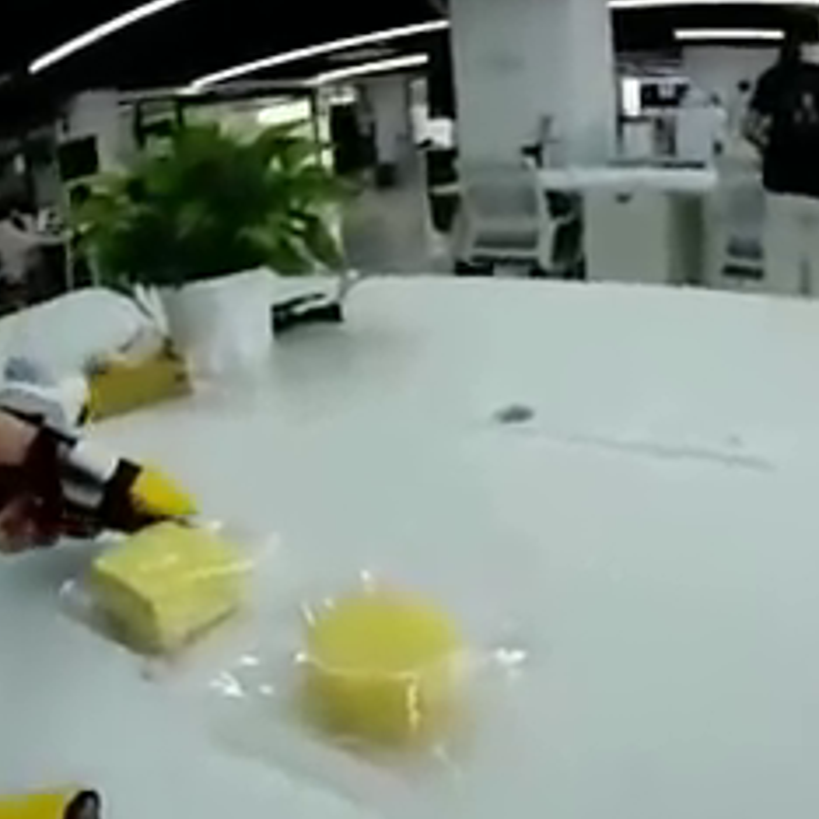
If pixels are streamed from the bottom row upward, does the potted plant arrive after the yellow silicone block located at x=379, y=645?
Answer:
yes
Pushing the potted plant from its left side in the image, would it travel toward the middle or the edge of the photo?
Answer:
the middle
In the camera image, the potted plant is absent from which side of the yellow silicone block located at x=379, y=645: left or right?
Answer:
right
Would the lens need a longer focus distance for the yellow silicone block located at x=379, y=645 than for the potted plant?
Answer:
no
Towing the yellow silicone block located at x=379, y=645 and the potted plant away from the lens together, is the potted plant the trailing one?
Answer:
no
